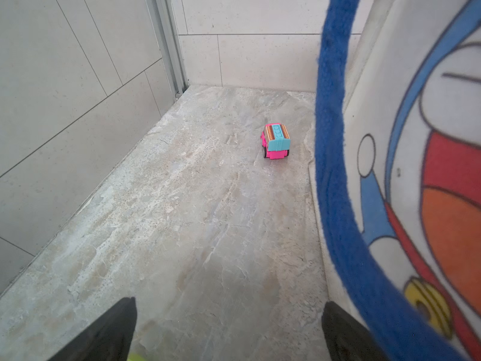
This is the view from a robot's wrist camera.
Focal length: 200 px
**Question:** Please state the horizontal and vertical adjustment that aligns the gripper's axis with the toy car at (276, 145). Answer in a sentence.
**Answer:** The in-plane displacement from the gripper axis to the toy car at (276, 145) amounts to 4.8 cm to the right and 2.3 cm up.

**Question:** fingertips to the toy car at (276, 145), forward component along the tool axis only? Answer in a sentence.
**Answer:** Projected onto the approach axis, the distance from the fingertips to the toy car at (276, 145) comes to 16.2 cm.

